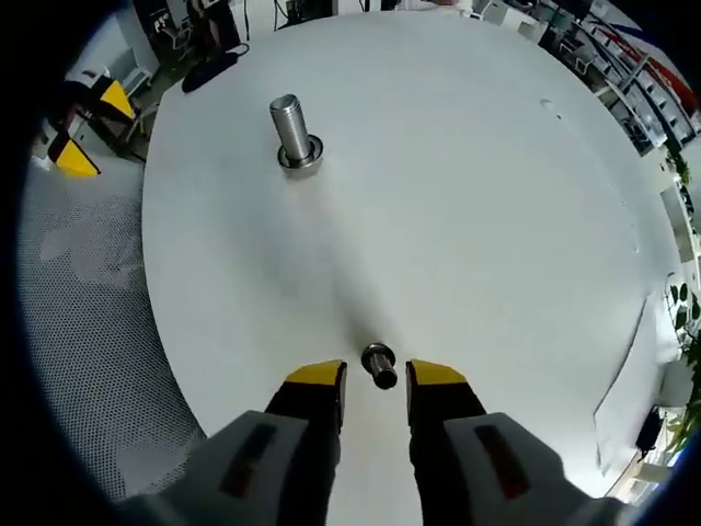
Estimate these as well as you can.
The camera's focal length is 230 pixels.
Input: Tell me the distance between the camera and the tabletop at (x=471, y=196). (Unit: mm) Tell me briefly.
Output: Estimated at 172 millimeters.
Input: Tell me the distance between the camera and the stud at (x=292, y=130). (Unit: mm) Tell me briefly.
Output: Estimated at 127 millimeters.
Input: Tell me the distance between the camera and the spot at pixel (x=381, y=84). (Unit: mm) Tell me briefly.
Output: Estimated at 207 millimeters.
